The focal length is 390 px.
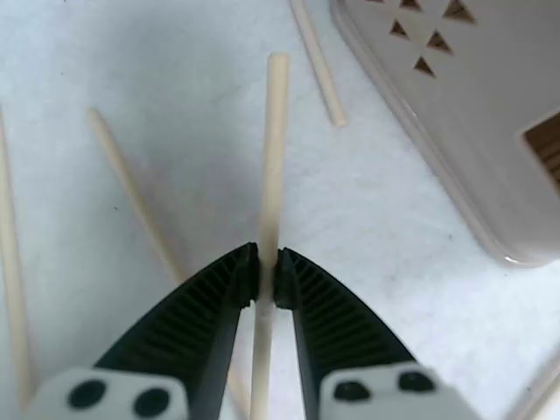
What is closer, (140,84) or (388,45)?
(388,45)

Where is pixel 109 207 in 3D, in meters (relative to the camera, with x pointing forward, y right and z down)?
(0.172, -0.077, -0.001)

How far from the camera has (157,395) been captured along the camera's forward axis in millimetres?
74

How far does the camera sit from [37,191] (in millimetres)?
174

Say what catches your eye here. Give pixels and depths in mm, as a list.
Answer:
- flat chopstick [271,150]: 140 mm

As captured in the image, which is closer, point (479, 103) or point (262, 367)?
point (479, 103)

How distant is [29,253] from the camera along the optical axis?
0.559ft

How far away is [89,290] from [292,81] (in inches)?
4.92

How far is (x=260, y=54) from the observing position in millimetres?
178

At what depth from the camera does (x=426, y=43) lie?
0.409 ft

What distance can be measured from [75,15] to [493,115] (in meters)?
0.186

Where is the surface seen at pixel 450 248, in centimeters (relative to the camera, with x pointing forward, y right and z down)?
(16.2, 6.6, 1.5)

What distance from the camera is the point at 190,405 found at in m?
0.073

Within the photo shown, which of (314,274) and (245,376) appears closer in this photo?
(314,274)

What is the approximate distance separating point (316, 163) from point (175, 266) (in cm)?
7.4

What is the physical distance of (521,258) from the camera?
15.2 cm

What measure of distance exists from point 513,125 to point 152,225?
13.8 centimetres

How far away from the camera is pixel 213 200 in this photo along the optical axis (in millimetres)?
170
